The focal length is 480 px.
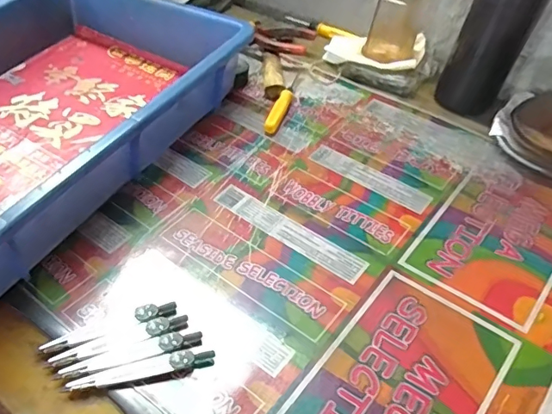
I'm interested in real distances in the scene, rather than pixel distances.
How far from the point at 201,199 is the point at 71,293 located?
15.7 centimetres

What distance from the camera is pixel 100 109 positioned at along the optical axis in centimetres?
54.3

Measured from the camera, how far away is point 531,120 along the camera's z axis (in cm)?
58.6

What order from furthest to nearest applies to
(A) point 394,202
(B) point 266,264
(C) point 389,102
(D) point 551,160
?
(C) point 389,102 > (D) point 551,160 > (A) point 394,202 > (B) point 266,264

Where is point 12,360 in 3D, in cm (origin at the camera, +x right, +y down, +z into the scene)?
(-19.5, 11.3, 31.7)

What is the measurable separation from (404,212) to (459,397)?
0.610ft

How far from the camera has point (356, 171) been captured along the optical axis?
52.4 centimetres

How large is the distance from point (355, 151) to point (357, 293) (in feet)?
0.617

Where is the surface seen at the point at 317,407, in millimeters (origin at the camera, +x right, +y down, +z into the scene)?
(29, 142, 333)

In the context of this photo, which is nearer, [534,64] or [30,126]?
[30,126]

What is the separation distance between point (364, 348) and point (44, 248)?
0.891ft

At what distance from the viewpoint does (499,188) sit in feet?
1.738

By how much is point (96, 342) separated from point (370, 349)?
0.211 m

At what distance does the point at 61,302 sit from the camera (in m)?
0.360

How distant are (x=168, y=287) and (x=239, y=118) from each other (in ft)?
0.828

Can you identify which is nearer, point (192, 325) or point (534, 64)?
point (192, 325)

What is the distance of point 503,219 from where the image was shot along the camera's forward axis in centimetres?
49.9

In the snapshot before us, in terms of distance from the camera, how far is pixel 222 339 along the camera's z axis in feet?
1.176

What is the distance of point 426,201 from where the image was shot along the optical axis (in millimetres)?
503

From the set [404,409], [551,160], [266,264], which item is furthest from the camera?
[551,160]

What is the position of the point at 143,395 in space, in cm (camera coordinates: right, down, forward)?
(-9.3, 13.4, 31.5)

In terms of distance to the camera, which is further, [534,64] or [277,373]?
[534,64]

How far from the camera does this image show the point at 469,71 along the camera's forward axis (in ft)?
1.962
